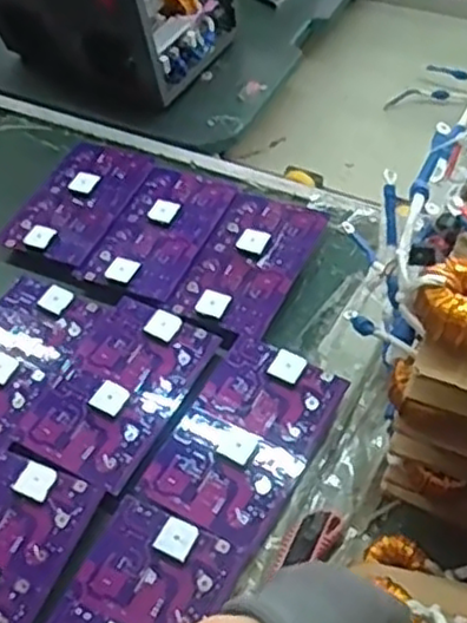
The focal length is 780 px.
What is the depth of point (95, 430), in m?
0.789
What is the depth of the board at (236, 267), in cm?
88.6
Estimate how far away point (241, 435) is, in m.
0.742
